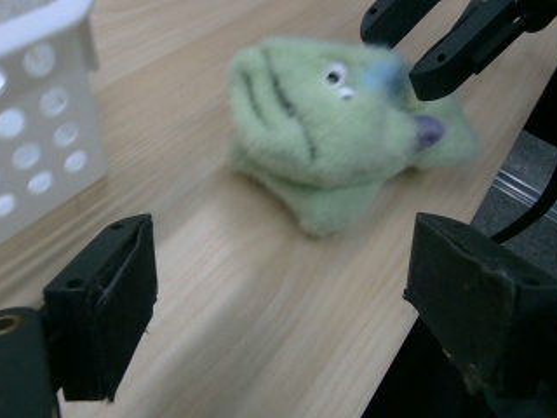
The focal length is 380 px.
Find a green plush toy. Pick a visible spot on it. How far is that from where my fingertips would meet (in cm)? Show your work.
Where the fingertips would meet: at (286, 234), depth ≈ 11.4 cm
Green plush toy: at (335, 126), depth ≈ 14.1 cm
Forward = object depth - fingertip depth = 14.1 - 11.4 = 2.7 cm
Right of the fingertips ≈ 2.1 cm
Down from the fingertips ≈ -3.8 cm
Distance = √(forward² + right² + down²) = √(2.7² + 2.1² + (-3.8)²) = 5.1 cm
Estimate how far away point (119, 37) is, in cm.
22.7
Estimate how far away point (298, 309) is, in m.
0.15
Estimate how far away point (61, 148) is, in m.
0.14
